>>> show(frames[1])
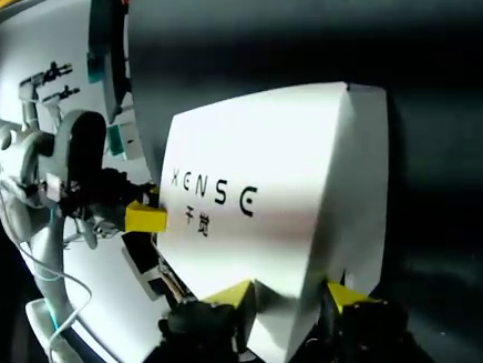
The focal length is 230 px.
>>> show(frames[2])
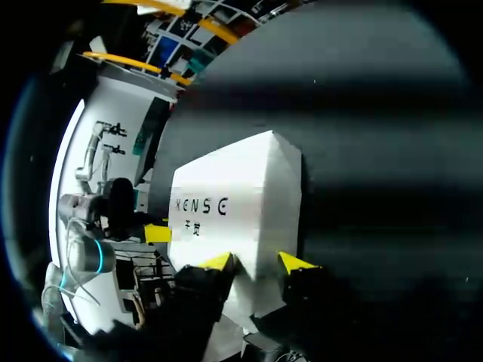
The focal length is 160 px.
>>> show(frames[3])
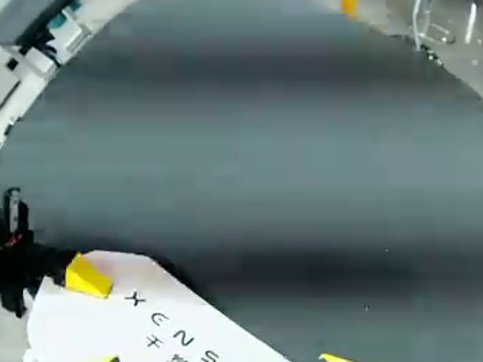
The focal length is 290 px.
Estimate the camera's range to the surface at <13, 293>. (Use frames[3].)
18.1 cm.
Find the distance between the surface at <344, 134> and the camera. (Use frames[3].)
Looks like 34.2 cm.
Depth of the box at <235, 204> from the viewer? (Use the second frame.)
I'd say 12.2 cm.
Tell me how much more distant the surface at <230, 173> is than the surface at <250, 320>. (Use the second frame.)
4.0 cm.
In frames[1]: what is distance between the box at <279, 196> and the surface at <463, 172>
roughly 10.0 cm
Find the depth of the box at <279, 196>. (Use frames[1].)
Roughly 10.3 cm.
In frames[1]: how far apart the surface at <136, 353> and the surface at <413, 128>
I'd say 451.6 cm.
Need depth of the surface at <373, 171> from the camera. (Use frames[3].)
Its depth is about 31.8 cm.
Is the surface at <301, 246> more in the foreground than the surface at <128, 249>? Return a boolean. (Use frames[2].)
True
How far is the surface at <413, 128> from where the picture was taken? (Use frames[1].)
9.8 cm or so.
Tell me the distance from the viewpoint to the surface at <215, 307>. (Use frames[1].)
7.6 cm from the camera.
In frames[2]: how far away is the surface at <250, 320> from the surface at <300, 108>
They're about 20.3 cm apart.
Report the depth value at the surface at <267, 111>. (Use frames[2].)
Around 18.0 cm.
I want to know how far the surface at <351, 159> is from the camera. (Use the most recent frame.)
The surface at <351, 159> sits about 32.8 cm away.
